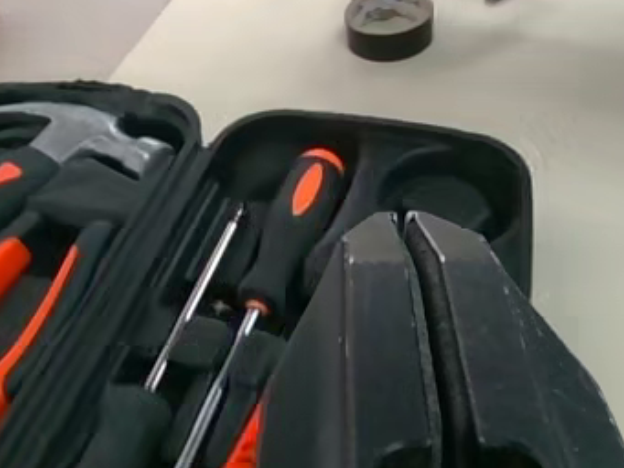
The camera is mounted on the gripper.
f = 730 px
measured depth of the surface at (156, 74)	16.4 in.
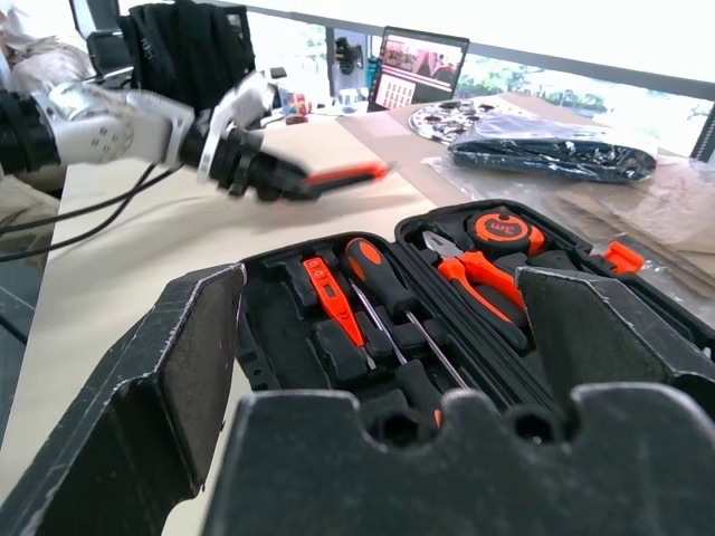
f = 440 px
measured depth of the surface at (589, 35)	34.6 in.
